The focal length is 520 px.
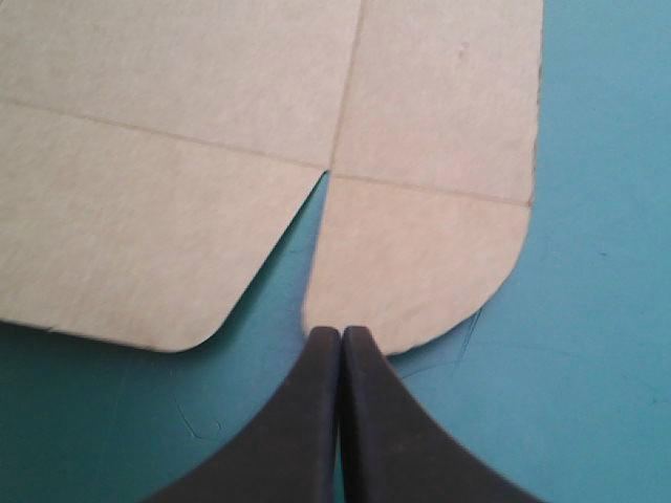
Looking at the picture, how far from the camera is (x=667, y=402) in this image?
167mm

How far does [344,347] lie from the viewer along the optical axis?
0.10m

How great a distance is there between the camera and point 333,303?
170 millimetres

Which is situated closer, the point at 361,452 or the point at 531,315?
the point at 361,452

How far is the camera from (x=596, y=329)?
6.87 inches

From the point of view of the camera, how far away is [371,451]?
7.1 centimetres

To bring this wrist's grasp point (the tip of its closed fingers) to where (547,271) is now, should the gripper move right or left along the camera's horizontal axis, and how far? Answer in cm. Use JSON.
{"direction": "right", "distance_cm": 7.3}

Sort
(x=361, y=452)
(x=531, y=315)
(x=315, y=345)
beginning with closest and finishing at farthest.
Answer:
(x=361, y=452) → (x=315, y=345) → (x=531, y=315)

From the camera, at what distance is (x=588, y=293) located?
17.9 centimetres

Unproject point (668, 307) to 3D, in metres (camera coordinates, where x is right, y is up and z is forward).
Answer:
(0.113, -0.027, 0.177)

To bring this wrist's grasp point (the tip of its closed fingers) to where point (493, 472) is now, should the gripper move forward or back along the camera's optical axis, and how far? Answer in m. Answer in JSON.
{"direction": "back", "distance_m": 0.055}

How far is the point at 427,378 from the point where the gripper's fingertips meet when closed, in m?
0.06

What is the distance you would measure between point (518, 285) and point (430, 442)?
117 millimetres

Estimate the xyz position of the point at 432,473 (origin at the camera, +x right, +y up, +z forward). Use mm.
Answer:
(12, -31, 66)

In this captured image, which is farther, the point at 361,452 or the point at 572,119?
the point at 572,119

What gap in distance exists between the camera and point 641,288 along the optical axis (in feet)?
0.59

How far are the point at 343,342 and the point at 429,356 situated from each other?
71 millimetres

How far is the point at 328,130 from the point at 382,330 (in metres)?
0.08

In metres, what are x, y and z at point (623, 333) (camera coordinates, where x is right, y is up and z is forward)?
(0.096, -0.036, 0.175)

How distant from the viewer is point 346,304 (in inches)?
6.72

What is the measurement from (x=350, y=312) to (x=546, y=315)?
6.7cm

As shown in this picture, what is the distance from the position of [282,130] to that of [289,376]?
0.12 metres

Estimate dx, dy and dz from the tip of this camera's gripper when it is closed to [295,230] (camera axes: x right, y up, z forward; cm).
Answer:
(-1.5, 3.1, 5.9)

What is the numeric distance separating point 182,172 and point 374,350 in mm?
108

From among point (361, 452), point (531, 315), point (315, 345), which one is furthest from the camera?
point (531, 315)

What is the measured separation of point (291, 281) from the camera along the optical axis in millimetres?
175
